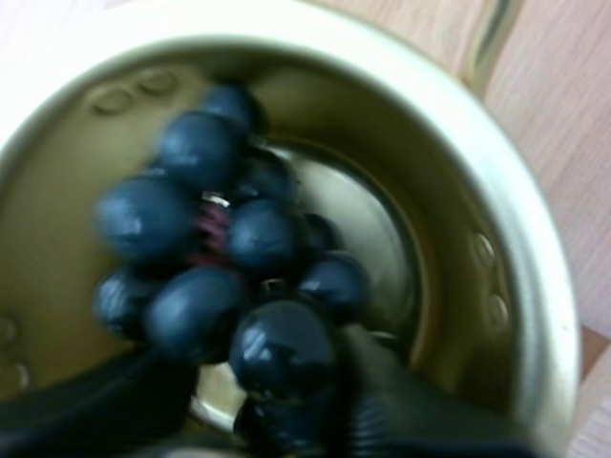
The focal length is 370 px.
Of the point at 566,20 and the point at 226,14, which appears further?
the point at 566,20

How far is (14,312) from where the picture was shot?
0.119 meters

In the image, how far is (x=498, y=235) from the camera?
0.076 meters

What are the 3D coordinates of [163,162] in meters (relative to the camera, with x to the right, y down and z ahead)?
(-0.035, -0.017, 0.088)

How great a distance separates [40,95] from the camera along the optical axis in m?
0.090

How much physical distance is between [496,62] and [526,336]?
4.34 inches

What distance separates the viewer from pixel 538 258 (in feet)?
0.237

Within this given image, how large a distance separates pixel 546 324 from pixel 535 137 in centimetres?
9.3

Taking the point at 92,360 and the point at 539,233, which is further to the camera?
the point at 92,360

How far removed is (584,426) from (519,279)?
0.099 m

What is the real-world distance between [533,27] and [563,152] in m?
0.048

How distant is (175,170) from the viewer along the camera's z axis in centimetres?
8.8

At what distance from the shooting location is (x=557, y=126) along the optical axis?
0.137m

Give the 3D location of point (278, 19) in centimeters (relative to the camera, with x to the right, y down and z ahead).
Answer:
(-0.6, -4.5, 7.8)

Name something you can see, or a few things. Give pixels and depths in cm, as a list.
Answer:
- pot (520, 259): 7.4 cm

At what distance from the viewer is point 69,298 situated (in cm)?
13.4

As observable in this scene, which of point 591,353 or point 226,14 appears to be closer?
point 226,14

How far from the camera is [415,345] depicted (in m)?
0.135
